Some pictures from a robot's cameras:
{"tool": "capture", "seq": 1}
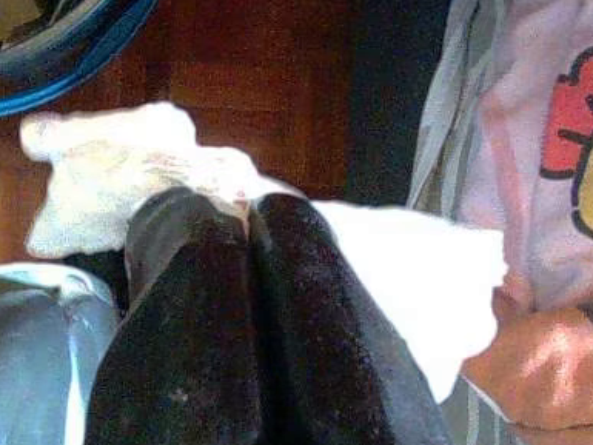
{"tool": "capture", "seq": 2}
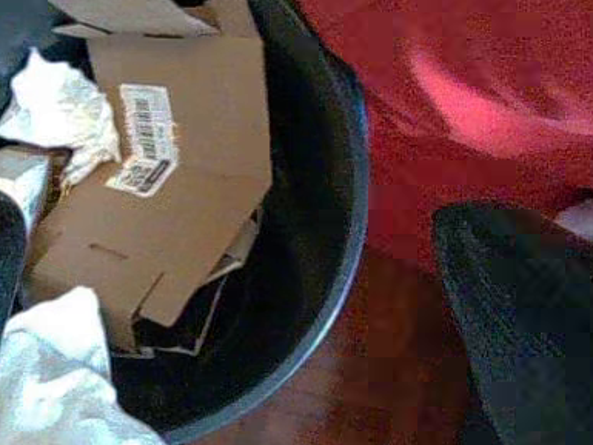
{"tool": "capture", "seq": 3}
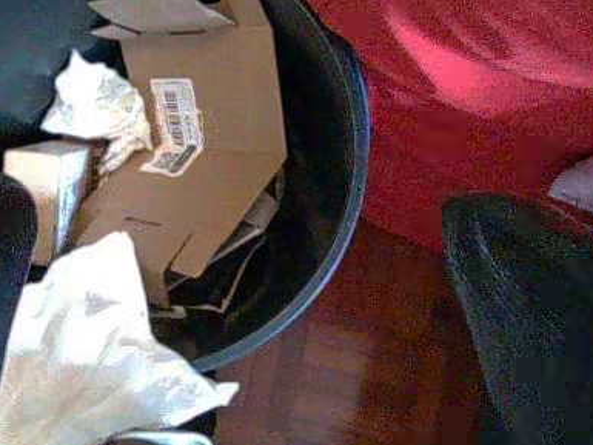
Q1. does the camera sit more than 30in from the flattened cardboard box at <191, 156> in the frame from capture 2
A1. No

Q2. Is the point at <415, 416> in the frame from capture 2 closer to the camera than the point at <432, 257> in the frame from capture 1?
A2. No

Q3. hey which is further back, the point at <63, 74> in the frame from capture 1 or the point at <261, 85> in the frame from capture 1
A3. point at <261, 85> in the frame from capture 1

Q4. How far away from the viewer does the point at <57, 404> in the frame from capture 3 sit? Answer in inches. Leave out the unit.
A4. 12.5

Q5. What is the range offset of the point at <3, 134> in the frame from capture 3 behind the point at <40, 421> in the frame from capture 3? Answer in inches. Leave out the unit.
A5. 5.7

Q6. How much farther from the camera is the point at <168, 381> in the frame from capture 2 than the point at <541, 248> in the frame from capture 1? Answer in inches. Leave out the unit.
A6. 3.9

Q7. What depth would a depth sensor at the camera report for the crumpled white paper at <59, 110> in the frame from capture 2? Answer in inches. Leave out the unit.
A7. 17.4

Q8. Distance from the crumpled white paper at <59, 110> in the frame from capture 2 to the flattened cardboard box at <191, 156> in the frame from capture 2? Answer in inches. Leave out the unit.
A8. 4.3

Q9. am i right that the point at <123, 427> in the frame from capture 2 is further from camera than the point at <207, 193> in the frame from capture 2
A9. No

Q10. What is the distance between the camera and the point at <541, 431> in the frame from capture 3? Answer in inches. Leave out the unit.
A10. 3.2

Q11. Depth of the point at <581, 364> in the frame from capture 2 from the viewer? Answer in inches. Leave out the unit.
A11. 2.8

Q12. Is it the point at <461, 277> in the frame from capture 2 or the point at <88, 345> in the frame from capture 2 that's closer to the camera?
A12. point at <461, 277> in the frame from capture 2

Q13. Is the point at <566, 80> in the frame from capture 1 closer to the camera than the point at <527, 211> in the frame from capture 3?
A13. No

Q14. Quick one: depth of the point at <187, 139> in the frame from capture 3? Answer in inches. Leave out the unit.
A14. 19.9

